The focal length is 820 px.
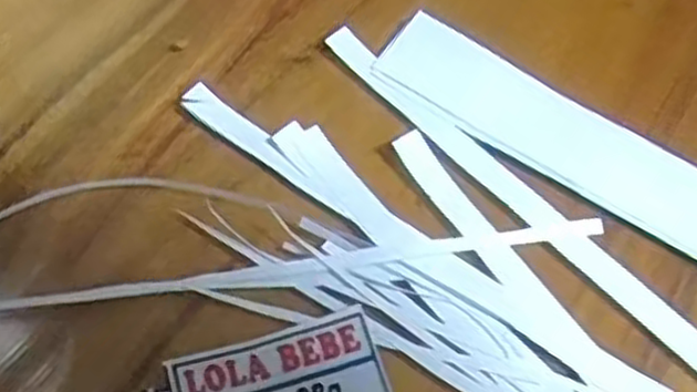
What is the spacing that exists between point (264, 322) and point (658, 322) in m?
0.147

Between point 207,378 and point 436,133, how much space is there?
13.9 cm

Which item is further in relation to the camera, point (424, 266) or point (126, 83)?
point (126, 83)

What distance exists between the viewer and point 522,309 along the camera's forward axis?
0.994 feet

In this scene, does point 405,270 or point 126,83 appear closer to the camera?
point 405,270

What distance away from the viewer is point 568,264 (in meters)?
0.317

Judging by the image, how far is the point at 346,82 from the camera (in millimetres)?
355

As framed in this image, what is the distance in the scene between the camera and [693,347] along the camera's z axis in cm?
30.3

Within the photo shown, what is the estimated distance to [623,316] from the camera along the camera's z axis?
30.8 cm

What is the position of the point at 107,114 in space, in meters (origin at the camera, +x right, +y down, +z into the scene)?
(-0.100, -0.034, 0.340)

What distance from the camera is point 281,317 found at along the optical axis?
0.965 ft

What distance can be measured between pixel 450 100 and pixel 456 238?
6.8 centimetres

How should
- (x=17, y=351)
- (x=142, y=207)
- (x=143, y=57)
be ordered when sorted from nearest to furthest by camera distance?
(x=17, y=351), (x=142, y=207), (x=143, y=57)

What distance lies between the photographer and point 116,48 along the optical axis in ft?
1.177

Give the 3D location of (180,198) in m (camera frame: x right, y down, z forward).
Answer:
(-0.066, 0.001, 0.318)

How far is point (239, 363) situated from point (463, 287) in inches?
3.45

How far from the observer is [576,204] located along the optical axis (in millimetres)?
331

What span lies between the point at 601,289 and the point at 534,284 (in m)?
0.026

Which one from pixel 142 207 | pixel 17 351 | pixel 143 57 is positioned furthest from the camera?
pixel 143 57

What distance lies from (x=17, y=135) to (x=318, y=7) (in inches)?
5.69

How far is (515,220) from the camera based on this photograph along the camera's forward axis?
12.74 inches

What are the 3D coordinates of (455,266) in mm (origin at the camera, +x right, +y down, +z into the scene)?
(40, 27, 309)

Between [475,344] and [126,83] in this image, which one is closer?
[475,344]
